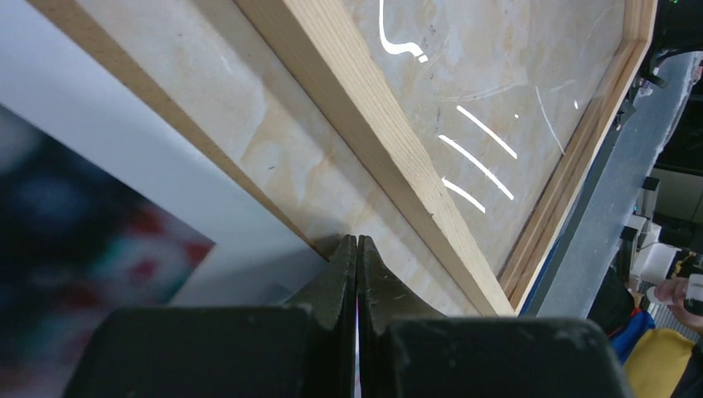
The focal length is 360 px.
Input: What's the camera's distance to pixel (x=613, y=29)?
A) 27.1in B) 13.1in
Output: B) 13.1in
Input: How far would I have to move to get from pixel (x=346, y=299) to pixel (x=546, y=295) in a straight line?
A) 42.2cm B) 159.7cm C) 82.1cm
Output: A) 42.2cm
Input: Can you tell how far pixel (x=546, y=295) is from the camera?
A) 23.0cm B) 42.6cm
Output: B) 42.6cm
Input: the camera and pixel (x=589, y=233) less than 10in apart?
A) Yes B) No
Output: B) No
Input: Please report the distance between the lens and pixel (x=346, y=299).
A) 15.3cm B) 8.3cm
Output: B) 8.3cm
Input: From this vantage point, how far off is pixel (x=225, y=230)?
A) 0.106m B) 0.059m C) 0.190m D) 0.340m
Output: A) 0.106m
